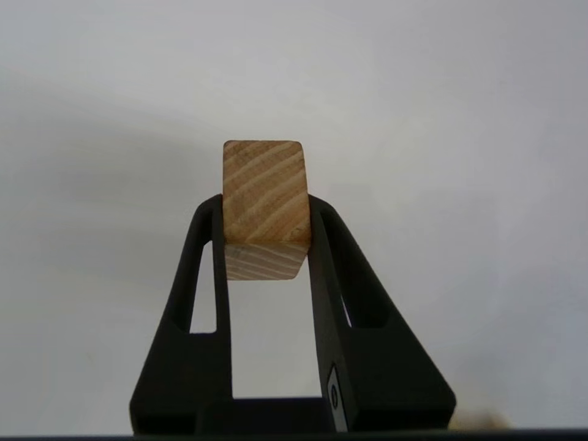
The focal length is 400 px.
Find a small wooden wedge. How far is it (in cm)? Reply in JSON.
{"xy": [266, 204], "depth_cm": 11.9}
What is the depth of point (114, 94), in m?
0.22
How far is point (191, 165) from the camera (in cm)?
23.3
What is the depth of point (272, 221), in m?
0.12
